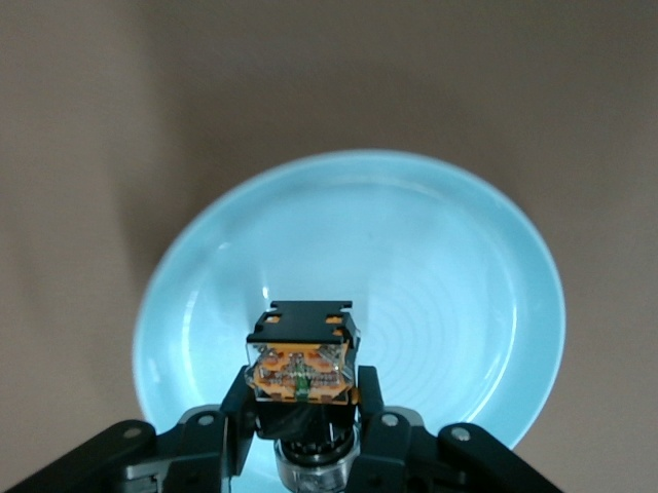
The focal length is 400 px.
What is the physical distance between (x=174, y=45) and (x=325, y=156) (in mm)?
66

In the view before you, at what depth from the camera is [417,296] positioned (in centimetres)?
17.6

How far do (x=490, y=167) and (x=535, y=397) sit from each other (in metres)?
0.11

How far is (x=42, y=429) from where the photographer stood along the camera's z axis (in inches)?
7.24

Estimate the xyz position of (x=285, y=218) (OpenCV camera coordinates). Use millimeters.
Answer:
(-18, -13, 157)

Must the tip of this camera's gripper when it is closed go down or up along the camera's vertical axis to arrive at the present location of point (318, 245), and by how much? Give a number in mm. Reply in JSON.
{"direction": "up", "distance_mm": 64}

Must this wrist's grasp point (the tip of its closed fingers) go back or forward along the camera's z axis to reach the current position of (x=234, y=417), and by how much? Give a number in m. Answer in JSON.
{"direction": "back", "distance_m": 0.041}

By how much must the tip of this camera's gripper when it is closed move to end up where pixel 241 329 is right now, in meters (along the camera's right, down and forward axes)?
(-0.029, -0.028, 0.007)

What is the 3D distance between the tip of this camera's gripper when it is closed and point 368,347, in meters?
0.04

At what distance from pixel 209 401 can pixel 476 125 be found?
16.6 cm

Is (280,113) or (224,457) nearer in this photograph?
(224,457)

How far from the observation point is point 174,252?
149 mm

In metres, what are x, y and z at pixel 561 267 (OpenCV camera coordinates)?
(0.107, 0.008, 0.185)

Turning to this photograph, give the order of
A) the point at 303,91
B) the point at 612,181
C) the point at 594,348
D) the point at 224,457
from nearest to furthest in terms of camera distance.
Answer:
the point at 224,457 → the point at 303,91 → the point at 612,181 → the point at 594,348

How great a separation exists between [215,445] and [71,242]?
0.11 meters

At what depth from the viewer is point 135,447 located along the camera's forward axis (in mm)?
103

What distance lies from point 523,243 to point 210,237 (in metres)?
0.12

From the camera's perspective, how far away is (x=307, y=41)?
14.3cm

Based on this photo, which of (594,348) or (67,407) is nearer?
(67,407)

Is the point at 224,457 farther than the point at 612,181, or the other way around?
the point at 612,181

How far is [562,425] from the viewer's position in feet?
0.72

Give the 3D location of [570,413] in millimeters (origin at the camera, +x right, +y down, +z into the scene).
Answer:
(130, 89, 216)

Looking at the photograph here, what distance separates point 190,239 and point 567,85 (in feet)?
0.52

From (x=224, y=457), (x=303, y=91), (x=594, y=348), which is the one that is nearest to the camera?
(x=224, y=457)

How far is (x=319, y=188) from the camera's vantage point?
152mm

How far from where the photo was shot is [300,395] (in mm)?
128

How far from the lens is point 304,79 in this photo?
0.482ft
